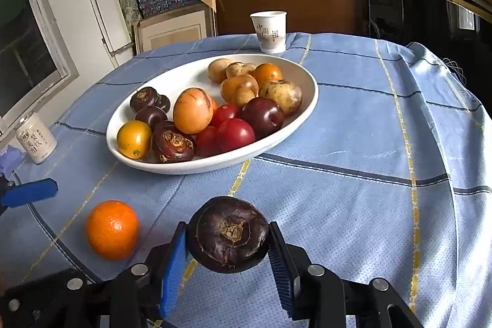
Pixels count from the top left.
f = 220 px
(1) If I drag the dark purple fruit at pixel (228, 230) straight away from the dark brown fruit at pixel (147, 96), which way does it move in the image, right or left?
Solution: right
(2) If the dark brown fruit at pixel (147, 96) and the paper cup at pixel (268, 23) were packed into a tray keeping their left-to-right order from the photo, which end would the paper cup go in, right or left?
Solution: right
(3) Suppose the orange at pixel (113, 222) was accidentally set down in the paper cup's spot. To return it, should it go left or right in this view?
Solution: left
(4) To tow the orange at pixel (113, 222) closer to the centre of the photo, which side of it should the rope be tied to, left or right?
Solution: right
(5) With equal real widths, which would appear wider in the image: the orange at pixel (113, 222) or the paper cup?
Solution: the orange
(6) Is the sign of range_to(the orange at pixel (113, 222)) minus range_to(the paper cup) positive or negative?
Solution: negative
